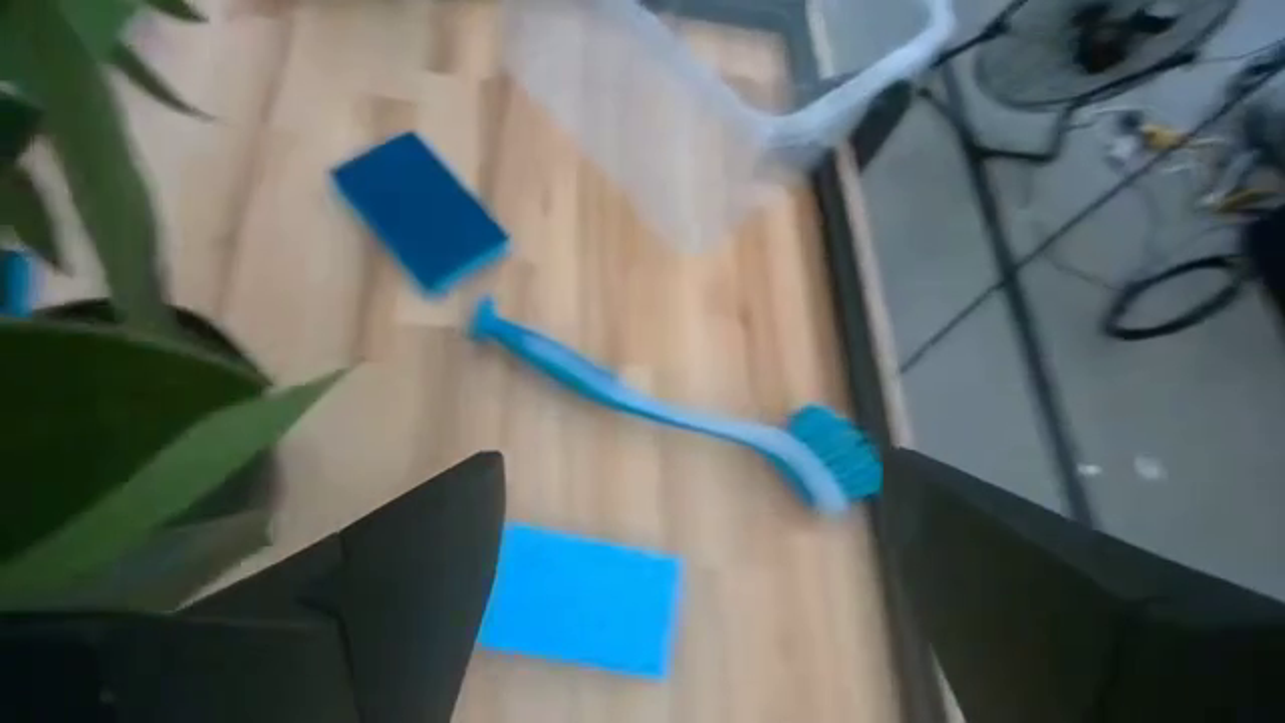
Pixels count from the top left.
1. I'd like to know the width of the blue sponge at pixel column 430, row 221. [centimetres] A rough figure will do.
Probably around 6 cm.
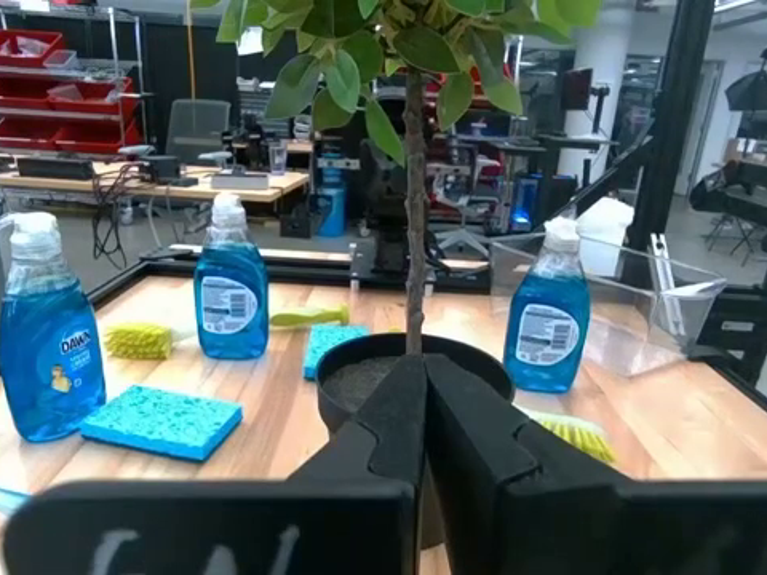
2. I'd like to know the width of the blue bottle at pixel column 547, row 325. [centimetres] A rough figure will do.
Probably around 7 cm.
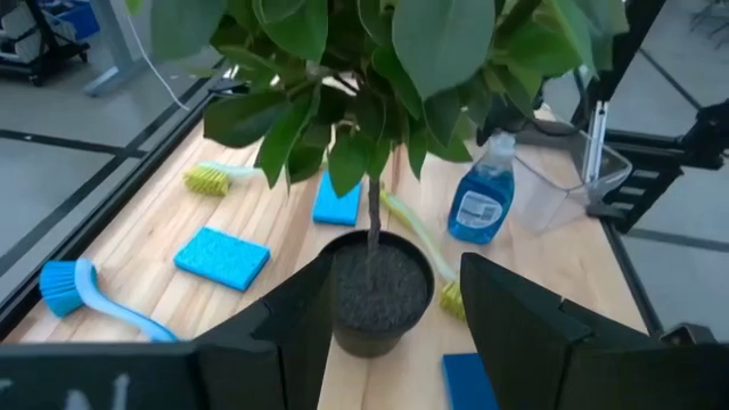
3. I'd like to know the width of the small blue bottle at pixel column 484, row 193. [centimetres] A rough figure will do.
Probably around 7 cm.
